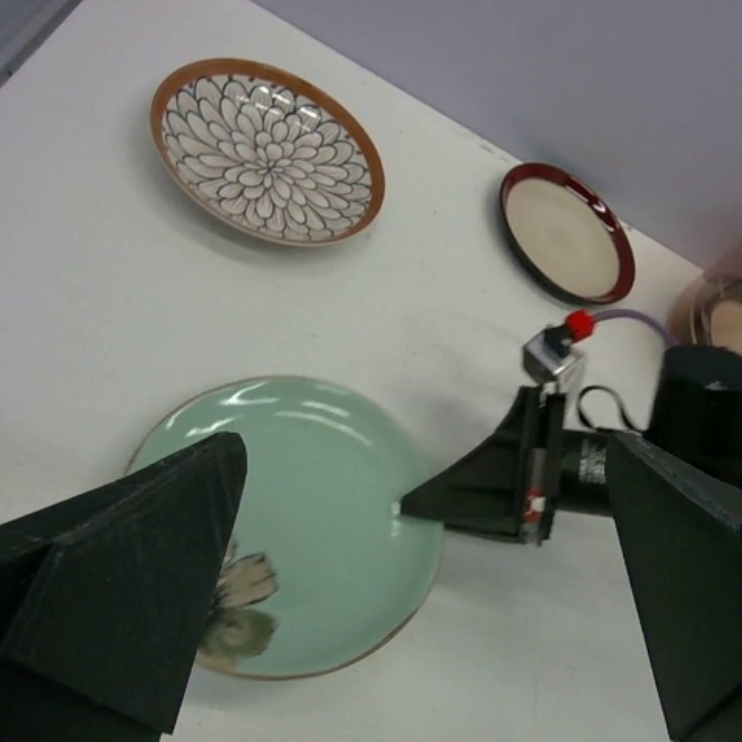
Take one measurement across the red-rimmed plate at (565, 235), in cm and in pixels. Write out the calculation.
True span ≈ 19.9 cm
Edge pixels: (505, 176), (625, 296)
Span in pixels = sqrt((625 - 505)^2 + (296 - 176)^2) = 170 px
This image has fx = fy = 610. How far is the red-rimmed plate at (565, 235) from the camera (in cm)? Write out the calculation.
Depth = focal length * true span / span in pixels = 610 * 19.9 / 170 = 71.4 cm
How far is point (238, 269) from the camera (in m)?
0.48
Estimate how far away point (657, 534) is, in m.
0.12
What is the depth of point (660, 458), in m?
0.12
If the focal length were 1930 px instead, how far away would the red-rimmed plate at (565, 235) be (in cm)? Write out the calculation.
Depth = focal length * true span / span in pixels = 1930 * 19.9 / 170 = 225.9 cm
